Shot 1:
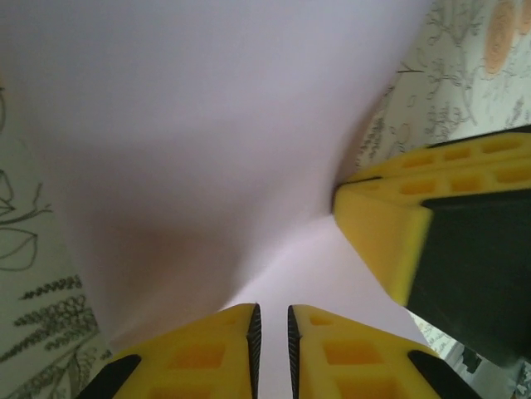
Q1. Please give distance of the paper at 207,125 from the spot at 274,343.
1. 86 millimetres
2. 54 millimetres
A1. 1

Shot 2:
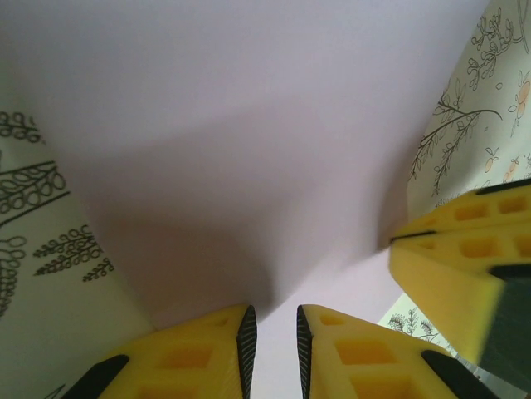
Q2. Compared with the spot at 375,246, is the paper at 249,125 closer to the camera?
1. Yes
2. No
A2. 1

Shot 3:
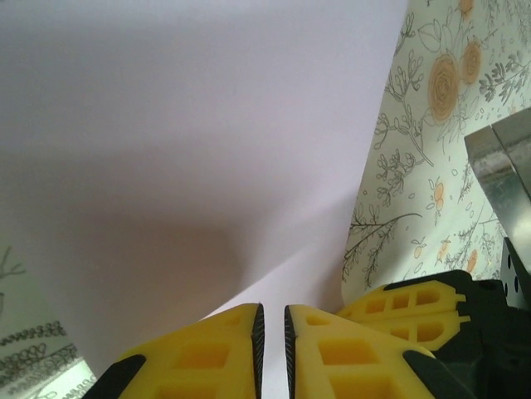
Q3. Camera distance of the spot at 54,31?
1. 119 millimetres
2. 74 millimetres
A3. 2

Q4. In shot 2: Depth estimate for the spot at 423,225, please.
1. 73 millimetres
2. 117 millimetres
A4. 2

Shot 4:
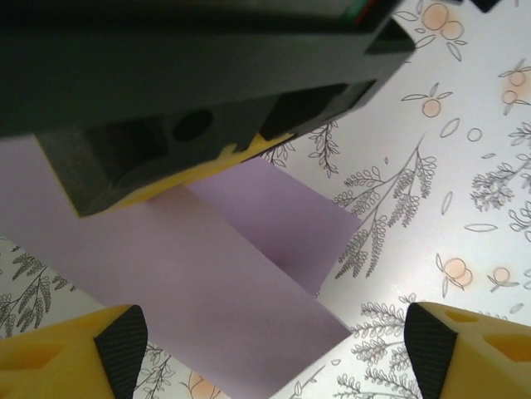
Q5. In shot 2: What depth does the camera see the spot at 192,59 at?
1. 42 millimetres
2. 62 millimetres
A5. 2

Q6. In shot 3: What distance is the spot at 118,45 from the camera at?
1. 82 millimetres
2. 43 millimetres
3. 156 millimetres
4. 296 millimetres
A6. 1

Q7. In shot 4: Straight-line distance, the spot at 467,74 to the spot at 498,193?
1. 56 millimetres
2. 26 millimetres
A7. 1

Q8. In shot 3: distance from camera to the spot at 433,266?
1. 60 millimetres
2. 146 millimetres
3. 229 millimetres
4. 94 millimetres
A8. 3

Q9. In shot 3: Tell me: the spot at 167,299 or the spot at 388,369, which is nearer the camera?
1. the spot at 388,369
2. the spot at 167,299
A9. 1

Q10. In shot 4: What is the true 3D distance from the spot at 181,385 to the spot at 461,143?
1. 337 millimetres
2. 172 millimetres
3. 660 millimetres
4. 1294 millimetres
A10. 2

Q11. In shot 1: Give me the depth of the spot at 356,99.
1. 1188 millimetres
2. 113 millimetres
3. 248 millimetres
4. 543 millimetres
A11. 2

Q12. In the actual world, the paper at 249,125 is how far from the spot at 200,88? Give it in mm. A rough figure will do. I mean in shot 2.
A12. 14 millimetres.

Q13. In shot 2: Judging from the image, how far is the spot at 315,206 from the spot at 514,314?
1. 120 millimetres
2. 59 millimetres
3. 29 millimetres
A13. 2

